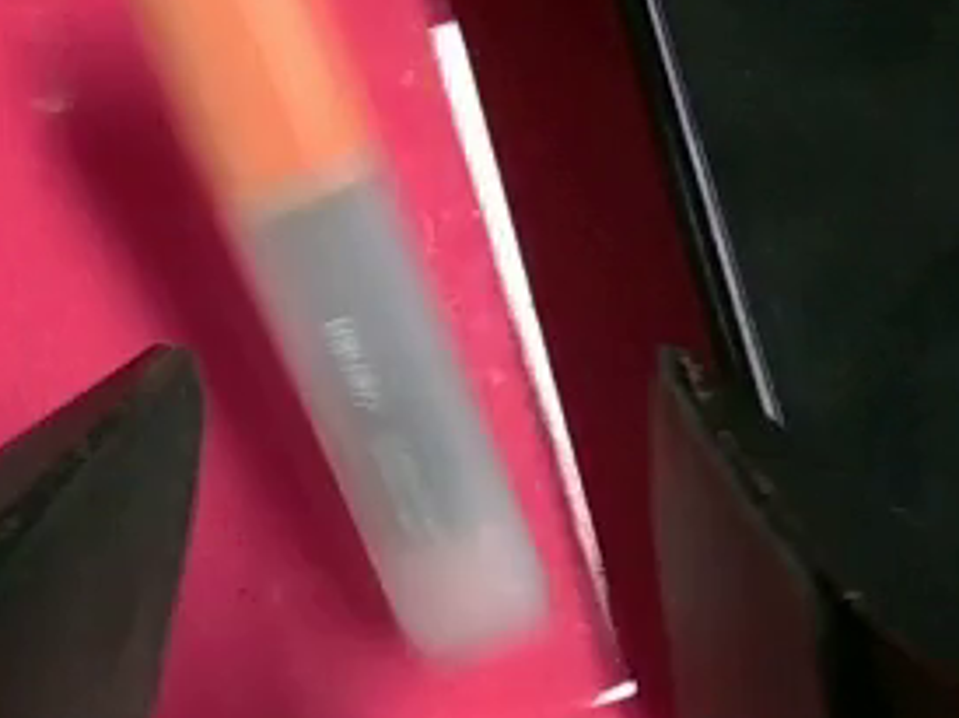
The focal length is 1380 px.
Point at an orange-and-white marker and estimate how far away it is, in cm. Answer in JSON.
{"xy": [236, 15], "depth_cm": 19.6}
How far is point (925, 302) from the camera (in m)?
0.214
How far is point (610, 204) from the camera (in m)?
0.221
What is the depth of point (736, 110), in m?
0.210
